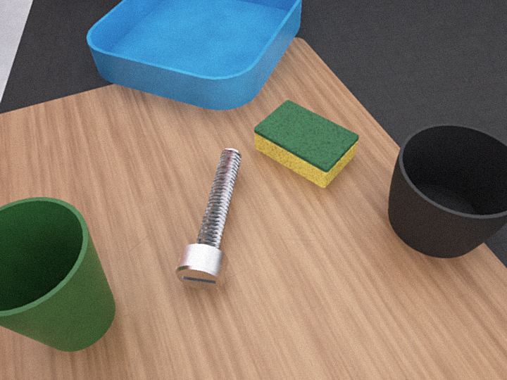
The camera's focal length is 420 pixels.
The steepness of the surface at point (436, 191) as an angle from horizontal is 0°.
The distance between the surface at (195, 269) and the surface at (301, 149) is 15.0 centimetres.
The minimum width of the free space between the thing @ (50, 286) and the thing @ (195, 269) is 4.8 centimetres.
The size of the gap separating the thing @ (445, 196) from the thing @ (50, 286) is 22.0 centimetres.
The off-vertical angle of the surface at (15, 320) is 7°.
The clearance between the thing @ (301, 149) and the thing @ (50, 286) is 18.6 centimetres.
